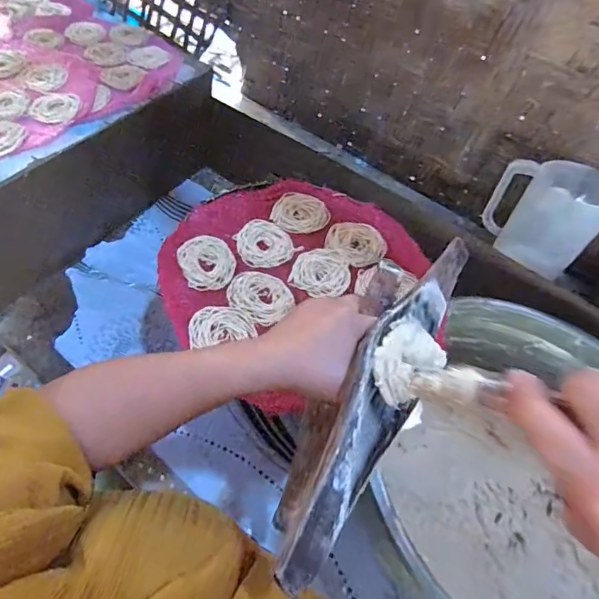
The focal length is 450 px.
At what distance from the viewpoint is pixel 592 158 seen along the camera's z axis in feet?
2.365

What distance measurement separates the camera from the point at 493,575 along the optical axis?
0.627 meters

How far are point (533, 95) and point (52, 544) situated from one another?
78.8 centimetres

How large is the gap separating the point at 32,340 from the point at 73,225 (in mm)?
199

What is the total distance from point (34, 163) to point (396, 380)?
1.785ft

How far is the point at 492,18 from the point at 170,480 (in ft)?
2.549

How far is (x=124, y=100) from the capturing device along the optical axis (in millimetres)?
647

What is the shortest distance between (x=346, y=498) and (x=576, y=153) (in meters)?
0.661

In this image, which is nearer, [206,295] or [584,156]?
[206,295]

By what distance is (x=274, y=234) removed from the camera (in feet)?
2.013

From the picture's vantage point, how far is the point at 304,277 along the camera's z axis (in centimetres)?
58.7

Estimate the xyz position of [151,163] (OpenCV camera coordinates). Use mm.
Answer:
(-277, -254, 766)

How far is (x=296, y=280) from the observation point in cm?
58.2

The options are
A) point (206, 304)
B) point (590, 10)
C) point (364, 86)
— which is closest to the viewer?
point (206, 304)

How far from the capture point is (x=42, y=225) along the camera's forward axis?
25.17 inches

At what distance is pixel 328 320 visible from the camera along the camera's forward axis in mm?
363

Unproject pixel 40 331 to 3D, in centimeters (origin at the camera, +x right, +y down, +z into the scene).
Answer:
(-42.3, 5.0, 67.2)

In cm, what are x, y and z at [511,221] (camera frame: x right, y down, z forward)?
(32.3, -13.5, 78.2)

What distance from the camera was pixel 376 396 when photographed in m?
0.321

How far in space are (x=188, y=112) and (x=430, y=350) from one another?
0.634 metres

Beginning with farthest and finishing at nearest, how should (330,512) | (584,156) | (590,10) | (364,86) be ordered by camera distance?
(364,86) → (584,156) → (590,10) → (330,512)

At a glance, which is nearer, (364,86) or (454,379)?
(454,379)

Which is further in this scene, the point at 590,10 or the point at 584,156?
the point at 584,156
